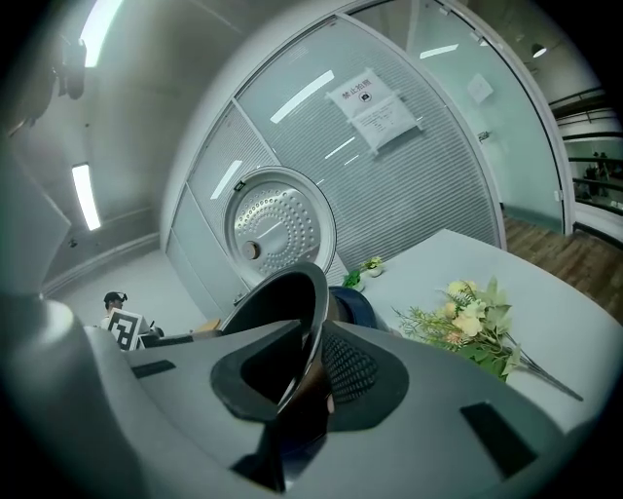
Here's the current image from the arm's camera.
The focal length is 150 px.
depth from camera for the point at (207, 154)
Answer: roughly 114.5 cm
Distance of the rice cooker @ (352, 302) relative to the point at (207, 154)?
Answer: roughly 176.4 cm
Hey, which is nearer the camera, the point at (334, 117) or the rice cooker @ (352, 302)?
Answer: the rice cooker @ (352, 302)
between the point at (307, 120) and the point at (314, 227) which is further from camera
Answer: the point at (307, 120)
